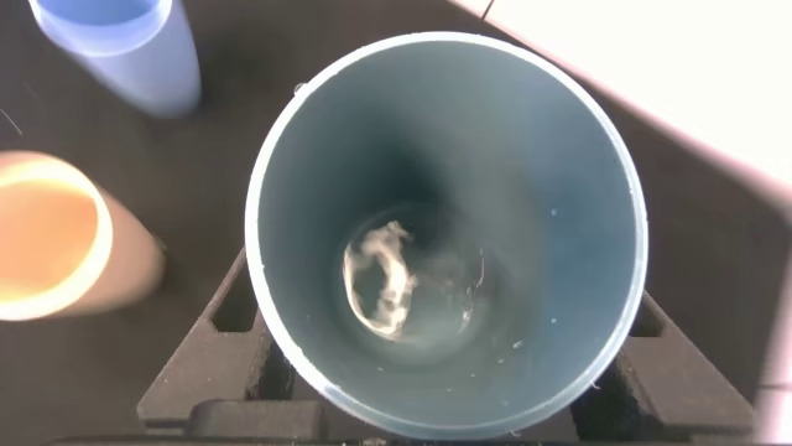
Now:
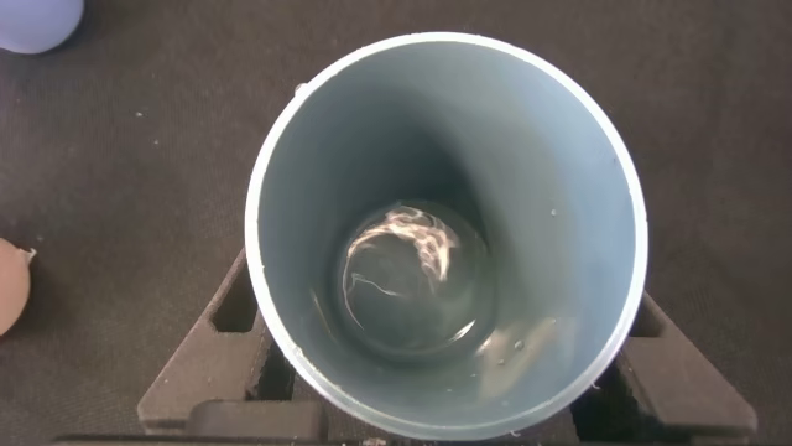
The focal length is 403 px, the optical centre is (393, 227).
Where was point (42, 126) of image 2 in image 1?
[171, 164]
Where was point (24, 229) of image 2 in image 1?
[158, 229]
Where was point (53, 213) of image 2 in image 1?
[179, 221]
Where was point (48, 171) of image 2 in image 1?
[175, 193]
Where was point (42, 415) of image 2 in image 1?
[174, 343]
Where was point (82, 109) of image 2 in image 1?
[199, 157]
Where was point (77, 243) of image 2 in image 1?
[196, 241]
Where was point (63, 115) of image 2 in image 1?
[186, 159]
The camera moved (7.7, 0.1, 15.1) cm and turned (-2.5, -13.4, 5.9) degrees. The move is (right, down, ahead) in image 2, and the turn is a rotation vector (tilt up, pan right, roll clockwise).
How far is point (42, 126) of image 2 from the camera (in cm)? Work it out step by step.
Match in image 1: (171, 164)
Lens distortion: small
Corrected for the turn = (171, 164) rotated by (2.5, 13.4, -5.9) degrees = (275, 169)
Parallax in x = 275 − 42 = 233 px
Pixels from centre = 275 − 393 = -118 px
Depth = (focal length × move right − pixels from centre × move ahead) / parallax = (403 × 7.7 − (-118) × 15.1) / 233 = (3103.1 − (-1781.8)) / 233 = 4884.9 / 233 = 21.0 cm
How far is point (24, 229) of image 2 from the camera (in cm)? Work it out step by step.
Match in image 1: (158, 229)
Lens distortion: small
Corrected for the turn = (158, 229) rotated by (2.5, 13.4, -5.9) degrees = (271, 229)
Parallax in x = 271 − 24 = 247 px
Pixels from centre = 271 − 393 = -122 px
Depth = (focal length × move right − pixels from centre × move ahead) / parallax = (403 × 7.7 − (-122) × 15.1) / 247 = (3103.1 − (-1842.2)) / 247 = 4945.3 / 247 = 20.0 cm
